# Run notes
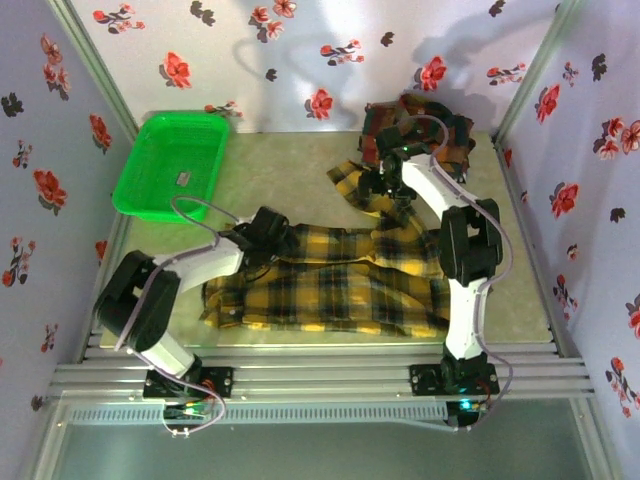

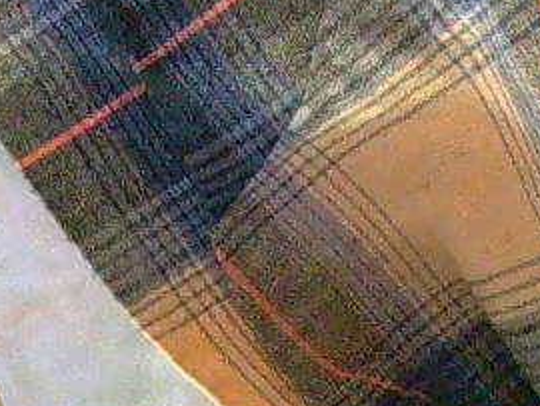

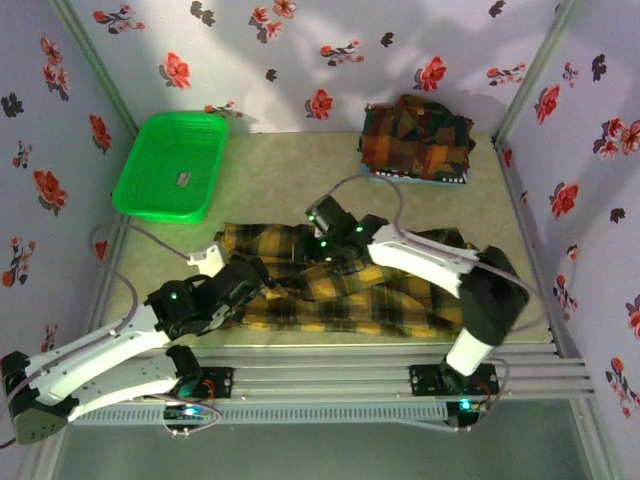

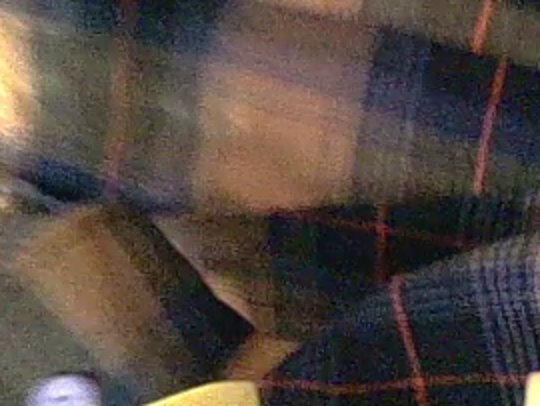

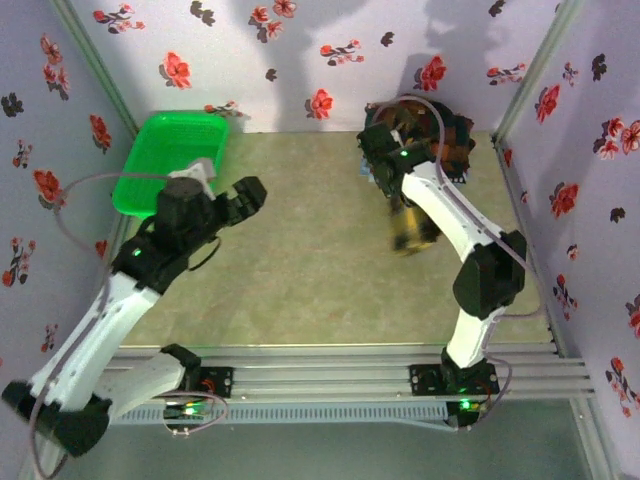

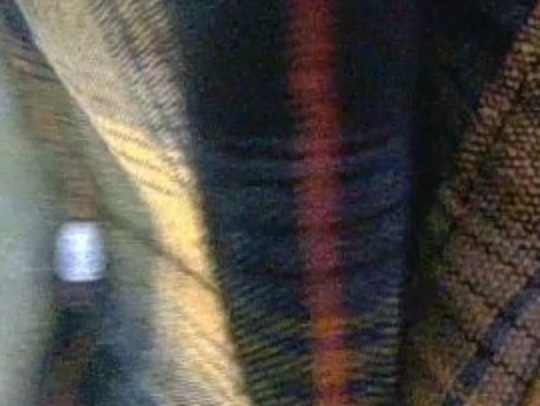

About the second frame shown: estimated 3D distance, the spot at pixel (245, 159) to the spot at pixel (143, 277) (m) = 0.033
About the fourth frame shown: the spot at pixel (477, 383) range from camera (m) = 0.178
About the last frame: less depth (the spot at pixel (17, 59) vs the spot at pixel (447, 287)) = spot at pixel (447, 287)
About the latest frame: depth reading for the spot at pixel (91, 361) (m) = 0.286
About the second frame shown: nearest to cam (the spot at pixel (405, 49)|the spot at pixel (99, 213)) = spot at pixel (405, 49)
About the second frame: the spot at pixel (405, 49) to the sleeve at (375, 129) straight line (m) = 0.018
